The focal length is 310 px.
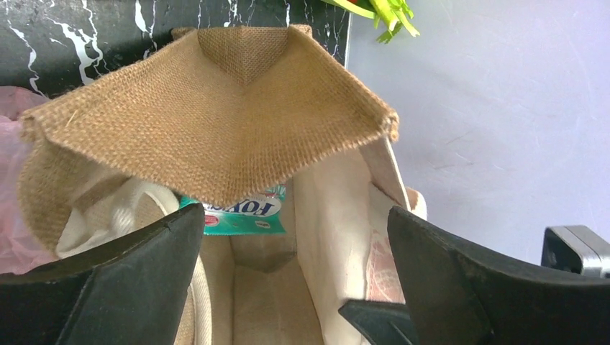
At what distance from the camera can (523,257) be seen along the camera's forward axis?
0.502 metres

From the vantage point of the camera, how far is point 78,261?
79 mm

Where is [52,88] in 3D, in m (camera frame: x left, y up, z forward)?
(0.204, 0.072, 0.254)

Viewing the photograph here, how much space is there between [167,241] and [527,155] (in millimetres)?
526

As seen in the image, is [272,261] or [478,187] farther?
[478,187]

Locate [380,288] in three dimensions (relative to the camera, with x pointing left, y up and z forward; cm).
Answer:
(-5.6, -7.9, 21.7)

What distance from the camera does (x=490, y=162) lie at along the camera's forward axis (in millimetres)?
492

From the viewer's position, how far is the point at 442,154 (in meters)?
0.533

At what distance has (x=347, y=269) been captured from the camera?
22.1cm

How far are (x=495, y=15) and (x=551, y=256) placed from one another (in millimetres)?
376

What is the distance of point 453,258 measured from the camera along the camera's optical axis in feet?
0.287

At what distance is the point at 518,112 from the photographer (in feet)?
1.484

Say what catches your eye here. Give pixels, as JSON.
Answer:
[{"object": "brown burlap bag", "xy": [237, 122]}]

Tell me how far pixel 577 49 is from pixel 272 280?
19.87 inches

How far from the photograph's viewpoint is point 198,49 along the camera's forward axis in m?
0.274

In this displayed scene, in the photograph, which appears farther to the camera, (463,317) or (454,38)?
(454,38)

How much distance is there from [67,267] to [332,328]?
0.239 m

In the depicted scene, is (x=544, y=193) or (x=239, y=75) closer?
(x=239, y=75)
